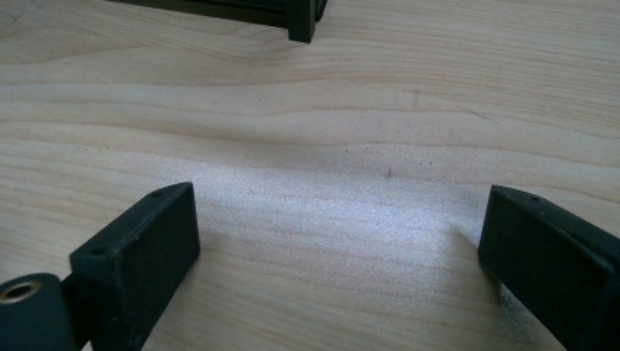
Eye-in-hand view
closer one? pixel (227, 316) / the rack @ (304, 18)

pixel (227, 316)

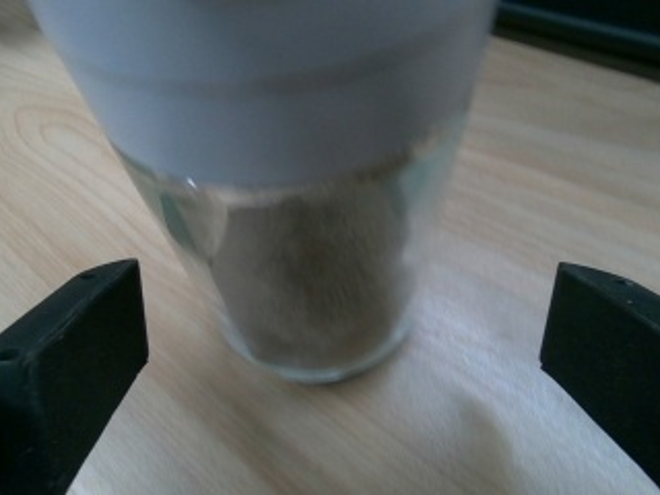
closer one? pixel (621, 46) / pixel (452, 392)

pixel (452, 392)

